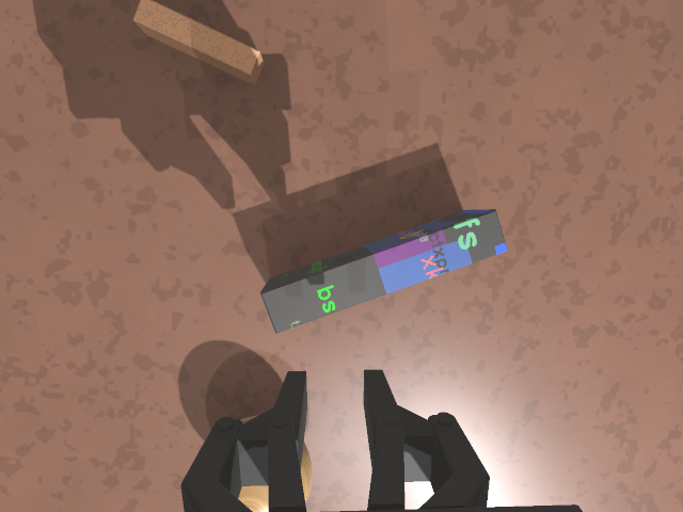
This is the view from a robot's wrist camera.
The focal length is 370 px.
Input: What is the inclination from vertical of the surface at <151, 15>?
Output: 90°
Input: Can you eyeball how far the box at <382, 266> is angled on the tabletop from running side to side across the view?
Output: 19°
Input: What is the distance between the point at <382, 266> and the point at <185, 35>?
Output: 14.4 centimeters
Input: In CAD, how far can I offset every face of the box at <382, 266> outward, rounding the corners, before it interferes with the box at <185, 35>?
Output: 9.9 centimeters
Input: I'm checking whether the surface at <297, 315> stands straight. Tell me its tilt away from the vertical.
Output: 90°
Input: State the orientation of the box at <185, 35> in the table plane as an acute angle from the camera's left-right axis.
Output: 23°
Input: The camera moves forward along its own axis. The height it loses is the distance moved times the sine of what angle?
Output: 82°
